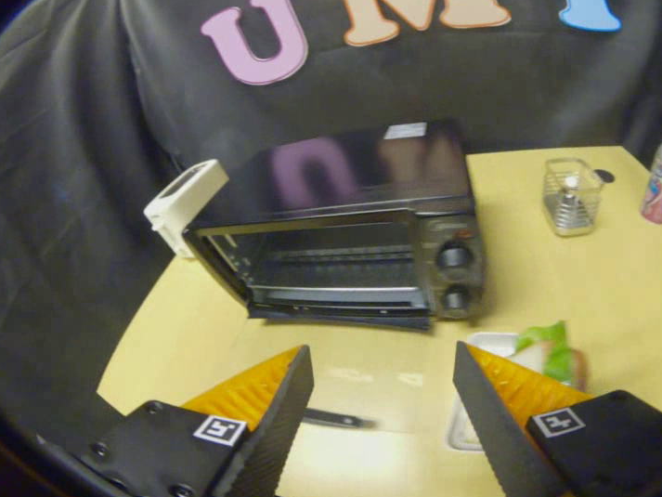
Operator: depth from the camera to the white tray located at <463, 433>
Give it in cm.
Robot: 23.3
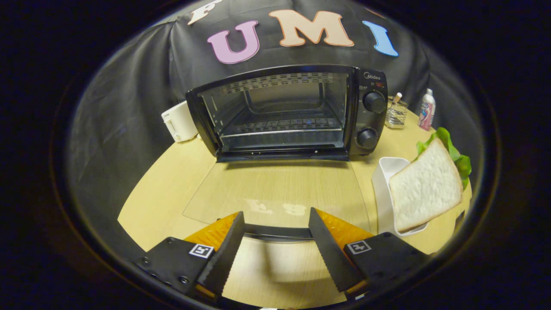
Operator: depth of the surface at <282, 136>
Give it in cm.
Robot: 26.3
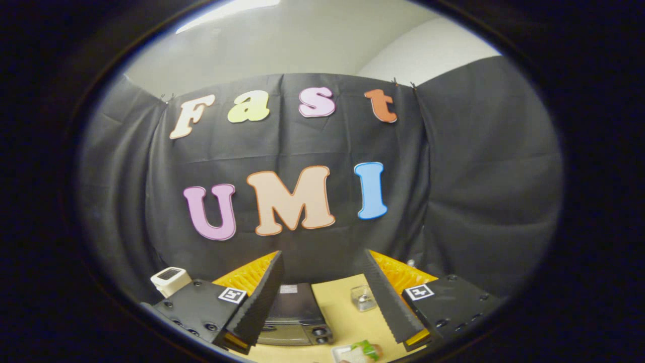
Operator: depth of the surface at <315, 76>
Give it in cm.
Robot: 74.5
